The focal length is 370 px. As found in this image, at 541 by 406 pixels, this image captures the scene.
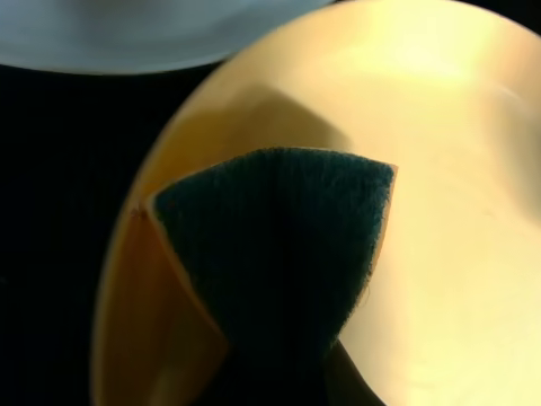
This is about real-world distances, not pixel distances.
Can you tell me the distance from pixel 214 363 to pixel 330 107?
82 mm

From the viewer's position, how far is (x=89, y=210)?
0.095 metres

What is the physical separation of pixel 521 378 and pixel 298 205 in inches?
4.34

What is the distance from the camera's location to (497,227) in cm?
12.4

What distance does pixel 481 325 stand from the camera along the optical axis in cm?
11.9

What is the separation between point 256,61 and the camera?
100 millimetres

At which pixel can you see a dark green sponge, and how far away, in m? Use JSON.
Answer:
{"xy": [273, 259], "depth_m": 0.075}

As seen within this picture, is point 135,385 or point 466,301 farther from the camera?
point 466,301

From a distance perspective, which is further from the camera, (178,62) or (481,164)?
(481,164)

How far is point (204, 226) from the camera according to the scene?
0.255 ft

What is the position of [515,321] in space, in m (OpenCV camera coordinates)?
(0.085, 0.041, 0.122)

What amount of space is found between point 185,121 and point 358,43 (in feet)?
0.192

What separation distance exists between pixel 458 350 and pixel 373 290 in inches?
1.42

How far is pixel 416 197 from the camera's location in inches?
4.60

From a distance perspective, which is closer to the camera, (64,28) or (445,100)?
(64,28)

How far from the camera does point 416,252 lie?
0.115 m

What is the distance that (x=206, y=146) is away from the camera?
0.335ft

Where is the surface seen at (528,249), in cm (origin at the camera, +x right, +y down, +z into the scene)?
(9.2, 1.7, 12.6)
